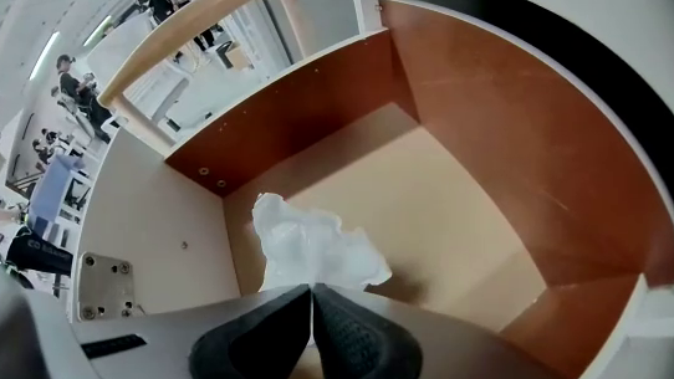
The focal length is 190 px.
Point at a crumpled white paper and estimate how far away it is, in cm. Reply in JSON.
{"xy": [316, 242], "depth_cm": 12.0}
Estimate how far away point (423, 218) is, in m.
0.161
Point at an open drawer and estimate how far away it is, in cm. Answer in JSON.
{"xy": [459, 188], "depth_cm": 15.9}
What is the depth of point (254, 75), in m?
1.497
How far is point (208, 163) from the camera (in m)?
0.201
